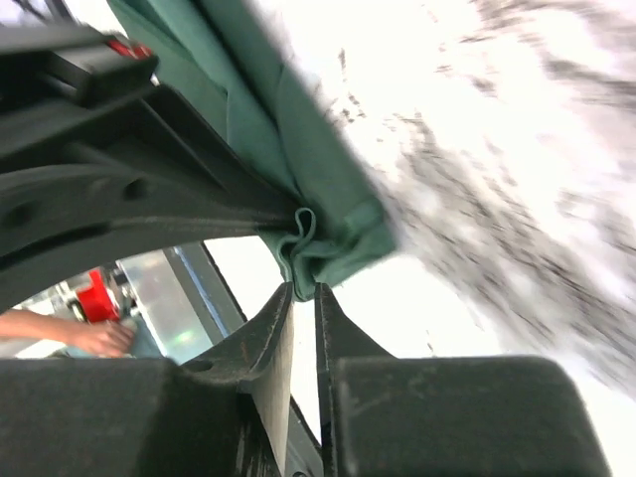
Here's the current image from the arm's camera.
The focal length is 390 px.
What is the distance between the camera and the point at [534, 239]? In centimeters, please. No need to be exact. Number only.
11
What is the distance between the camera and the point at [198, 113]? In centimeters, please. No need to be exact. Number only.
16
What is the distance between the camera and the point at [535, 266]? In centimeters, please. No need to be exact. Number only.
12
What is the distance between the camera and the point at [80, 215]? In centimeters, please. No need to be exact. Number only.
11
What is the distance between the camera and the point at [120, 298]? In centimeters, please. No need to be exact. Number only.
88
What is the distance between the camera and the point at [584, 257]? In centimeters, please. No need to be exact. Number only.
11
